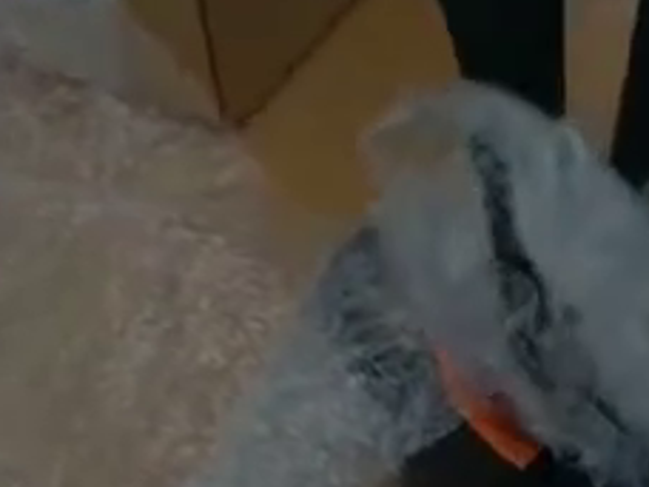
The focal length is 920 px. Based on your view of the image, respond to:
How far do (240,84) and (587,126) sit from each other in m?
0.145

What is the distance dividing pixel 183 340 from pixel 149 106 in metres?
0.109

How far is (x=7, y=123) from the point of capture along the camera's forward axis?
1.298 feet

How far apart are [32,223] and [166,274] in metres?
0.056

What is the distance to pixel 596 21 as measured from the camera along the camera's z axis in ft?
1.436

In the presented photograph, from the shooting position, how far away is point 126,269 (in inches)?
13.95

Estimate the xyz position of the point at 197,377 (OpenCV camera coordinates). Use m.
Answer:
(-0.040, 0.045, 0.322)

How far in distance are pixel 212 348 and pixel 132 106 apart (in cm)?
11.8

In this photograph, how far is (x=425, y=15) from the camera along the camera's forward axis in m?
0.447

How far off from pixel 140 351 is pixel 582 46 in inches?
9.53

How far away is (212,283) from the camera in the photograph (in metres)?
0.347

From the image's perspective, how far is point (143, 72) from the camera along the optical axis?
1.269 ft

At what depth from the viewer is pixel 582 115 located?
1.287 feet

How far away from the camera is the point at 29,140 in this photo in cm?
39.3

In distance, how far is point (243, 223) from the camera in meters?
0.363

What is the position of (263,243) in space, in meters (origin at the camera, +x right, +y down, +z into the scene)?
(-0.021, 0.000, 0.356)

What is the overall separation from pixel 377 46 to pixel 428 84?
36 mm

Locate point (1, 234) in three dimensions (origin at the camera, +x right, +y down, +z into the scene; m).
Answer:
(-0.113, -0.003, 0.370)
